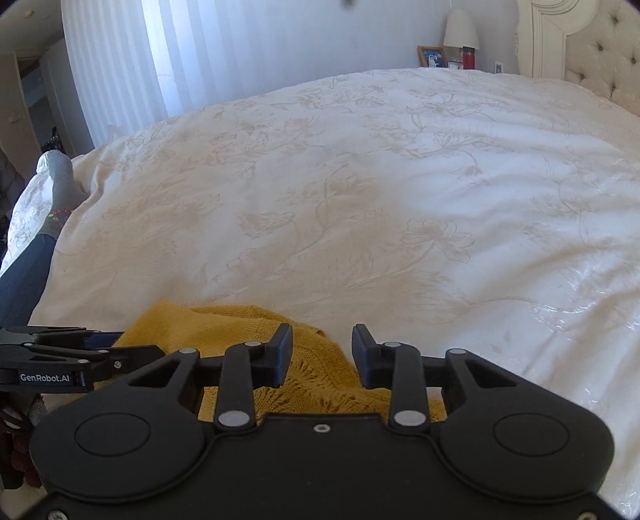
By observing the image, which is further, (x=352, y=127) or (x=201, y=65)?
(x=201, y=65)

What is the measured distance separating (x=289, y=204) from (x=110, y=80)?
5.690ft

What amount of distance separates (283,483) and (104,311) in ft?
0.929

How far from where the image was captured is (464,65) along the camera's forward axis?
1.068 m

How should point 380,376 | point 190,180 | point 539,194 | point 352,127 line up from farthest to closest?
point 352,127
point 190,180
point 539,194
point 380,376

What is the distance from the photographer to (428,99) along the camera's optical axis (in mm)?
532

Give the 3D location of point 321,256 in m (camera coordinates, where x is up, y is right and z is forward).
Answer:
(0.005, -0.002, 0.252)

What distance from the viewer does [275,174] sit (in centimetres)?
36.7

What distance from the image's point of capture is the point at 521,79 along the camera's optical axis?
748mm

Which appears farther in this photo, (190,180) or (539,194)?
(190,180)

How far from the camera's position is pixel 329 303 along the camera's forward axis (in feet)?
0.705

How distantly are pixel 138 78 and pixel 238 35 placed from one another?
54.7 centimetres

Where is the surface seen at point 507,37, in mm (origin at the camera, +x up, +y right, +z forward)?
(1182, 962, 1002)

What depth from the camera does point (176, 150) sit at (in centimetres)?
50.4

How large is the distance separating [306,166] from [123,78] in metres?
1.527

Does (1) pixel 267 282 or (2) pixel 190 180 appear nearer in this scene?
(1) pixel 267 282

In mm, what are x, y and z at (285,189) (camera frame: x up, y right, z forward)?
(84, -45, 336)

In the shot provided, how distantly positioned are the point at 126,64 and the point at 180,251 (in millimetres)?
1524

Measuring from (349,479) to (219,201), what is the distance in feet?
1.114

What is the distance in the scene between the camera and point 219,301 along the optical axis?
0.746 feet

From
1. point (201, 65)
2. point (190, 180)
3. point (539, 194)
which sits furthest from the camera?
point (201, 65)

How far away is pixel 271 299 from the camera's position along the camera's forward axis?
0.224 metres

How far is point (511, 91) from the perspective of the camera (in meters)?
0.614
